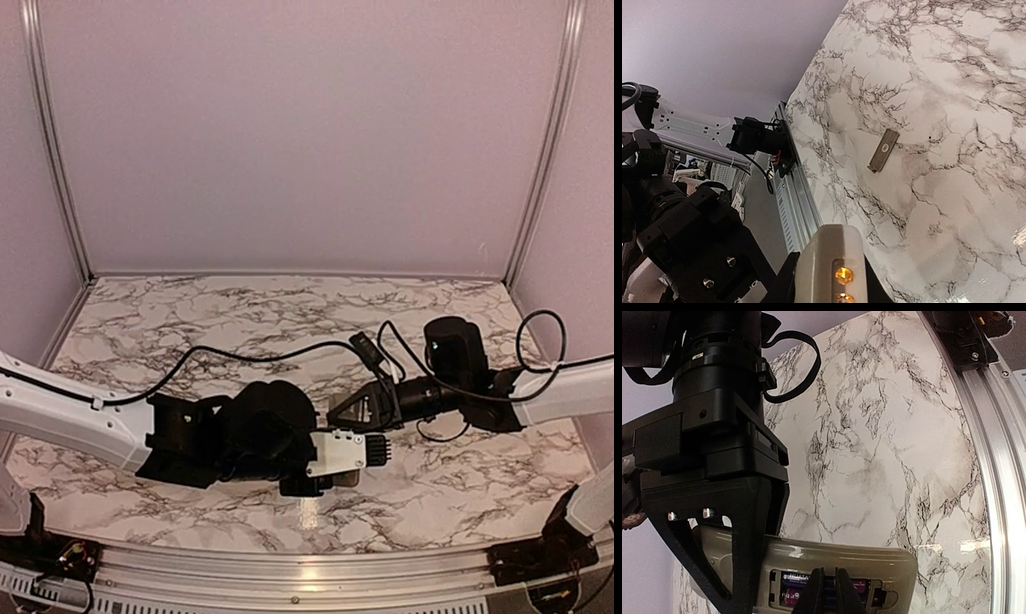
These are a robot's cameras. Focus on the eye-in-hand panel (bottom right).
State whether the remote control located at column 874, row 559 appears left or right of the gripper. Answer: Right.
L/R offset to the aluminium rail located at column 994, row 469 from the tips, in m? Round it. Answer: 0.17 meters to the right.
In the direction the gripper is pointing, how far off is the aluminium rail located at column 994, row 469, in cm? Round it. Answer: 10 centimeters.
